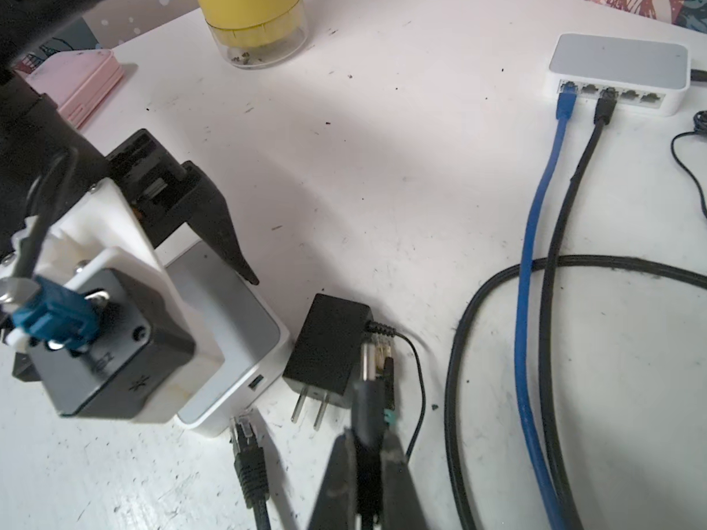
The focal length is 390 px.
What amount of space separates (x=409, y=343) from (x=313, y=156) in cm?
18.1

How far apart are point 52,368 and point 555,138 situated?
31.4 centimetres

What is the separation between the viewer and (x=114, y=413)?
0.397 ft

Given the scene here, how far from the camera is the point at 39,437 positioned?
24.4 centimetres

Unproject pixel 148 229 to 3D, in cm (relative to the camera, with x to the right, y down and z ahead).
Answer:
(-9.2, -1.6, 17.8)

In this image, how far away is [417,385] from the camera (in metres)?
0.221

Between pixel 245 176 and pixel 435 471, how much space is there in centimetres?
25.3

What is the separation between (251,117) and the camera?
0.383 metres

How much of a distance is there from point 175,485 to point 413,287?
0.542ft

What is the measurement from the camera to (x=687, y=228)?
9.50 inches

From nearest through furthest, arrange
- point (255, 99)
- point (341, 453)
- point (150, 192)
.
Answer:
point (341, 453) → point (150, 192) → point (255, 99)

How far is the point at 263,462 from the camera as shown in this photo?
0.204 metres

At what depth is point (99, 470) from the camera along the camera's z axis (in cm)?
22.8

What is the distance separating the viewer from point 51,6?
4.41 inches

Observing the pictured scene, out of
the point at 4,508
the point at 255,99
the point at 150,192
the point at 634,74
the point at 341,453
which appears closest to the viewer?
the point at 341,453

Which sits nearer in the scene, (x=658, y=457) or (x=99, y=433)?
(x=658, y=457)

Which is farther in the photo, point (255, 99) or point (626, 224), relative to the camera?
point (255, 99)

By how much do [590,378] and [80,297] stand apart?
22.8 centimetres

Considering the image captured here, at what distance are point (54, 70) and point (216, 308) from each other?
1.323 feet

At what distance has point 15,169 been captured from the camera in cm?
15.3

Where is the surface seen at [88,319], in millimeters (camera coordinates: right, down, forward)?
(-74, 14, 115)

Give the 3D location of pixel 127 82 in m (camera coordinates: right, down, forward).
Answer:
(-0.270, -0.206, 0.462)

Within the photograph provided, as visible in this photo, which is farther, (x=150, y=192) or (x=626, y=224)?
(x=626, y=224)
